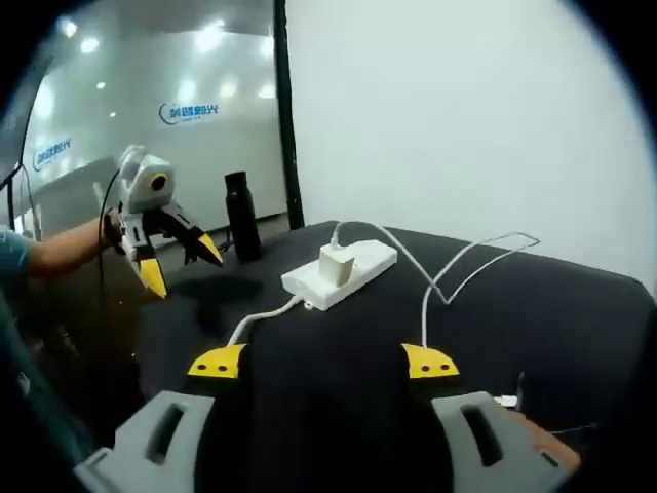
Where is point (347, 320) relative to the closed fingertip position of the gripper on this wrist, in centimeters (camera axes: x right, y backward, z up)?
(1.5, -13.8, -4.0)

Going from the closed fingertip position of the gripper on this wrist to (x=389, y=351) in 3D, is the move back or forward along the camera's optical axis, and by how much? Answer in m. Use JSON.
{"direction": "forward", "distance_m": 0.076}

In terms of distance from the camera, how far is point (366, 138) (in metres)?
0.626

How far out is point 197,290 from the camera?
14.78 inches

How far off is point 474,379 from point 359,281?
0.223 metres

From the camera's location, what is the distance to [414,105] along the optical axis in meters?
0.471

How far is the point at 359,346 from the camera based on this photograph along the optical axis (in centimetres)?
21.9

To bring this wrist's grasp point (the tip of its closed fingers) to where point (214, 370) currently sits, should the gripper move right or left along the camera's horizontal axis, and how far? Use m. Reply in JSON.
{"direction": "left", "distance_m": 0.060}

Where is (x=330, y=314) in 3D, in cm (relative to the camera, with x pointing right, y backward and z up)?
(0.4, -28.1, -9.1)

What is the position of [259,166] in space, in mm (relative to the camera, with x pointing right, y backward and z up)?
(-291, -852, 342)

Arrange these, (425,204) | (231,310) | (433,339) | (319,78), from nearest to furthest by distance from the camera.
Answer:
(433,339) → (231,310) → (425,204) → (319,78)

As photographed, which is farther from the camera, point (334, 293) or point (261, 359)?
point (334, 293)

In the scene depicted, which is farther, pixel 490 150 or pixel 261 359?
pixel 490 150

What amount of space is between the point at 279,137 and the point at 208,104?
1.193 ft

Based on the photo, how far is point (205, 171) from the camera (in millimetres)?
705

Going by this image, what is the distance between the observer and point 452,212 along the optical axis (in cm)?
50.5

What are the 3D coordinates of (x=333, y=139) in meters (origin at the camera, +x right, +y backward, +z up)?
(0.022, -0.728, 0.396)

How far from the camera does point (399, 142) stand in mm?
550

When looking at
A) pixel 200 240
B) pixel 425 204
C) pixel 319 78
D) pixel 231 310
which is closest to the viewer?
pixel 200 240

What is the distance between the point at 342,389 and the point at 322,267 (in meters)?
0.176

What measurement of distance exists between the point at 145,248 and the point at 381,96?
0.685 meters

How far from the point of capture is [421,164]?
52.8 cm

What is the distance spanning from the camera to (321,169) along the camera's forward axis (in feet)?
2.691

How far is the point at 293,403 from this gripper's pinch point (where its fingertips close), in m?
0.096

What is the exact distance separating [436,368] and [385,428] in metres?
0.101

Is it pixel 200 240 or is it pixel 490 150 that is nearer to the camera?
pixel 200 240

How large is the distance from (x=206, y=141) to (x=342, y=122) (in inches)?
20.40
